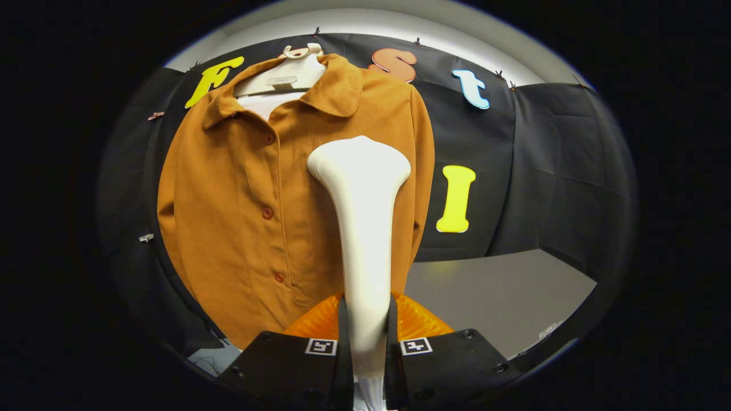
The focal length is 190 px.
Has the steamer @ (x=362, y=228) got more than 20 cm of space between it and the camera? No.
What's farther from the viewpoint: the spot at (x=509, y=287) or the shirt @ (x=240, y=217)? The spot at (x=509, y=287) is further away.
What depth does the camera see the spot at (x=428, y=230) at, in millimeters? 702 mm.
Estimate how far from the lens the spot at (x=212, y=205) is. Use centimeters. Roughly 18.0 cm.
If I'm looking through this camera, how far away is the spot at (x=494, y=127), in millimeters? Close to 643 mm.
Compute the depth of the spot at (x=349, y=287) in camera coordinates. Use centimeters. The depth is 11.5 cm.
